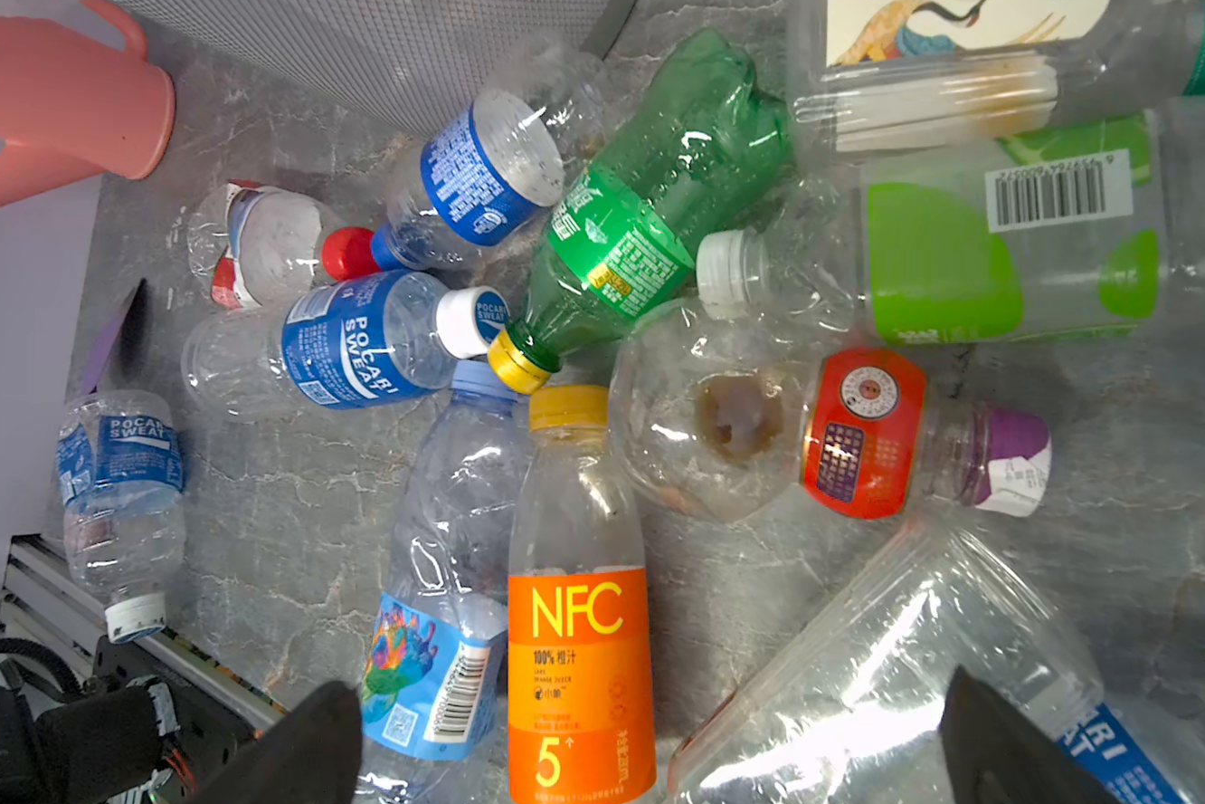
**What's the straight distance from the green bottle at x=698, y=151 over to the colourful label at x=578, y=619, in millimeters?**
172 millimeters

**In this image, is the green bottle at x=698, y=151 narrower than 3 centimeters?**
no

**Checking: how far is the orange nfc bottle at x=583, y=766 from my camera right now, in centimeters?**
21.9 centimeters

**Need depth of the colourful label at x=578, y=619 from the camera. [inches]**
9.1 inches

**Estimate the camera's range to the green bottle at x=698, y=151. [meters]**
0.231 meters

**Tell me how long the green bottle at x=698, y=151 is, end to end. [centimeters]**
15.7 centimeters

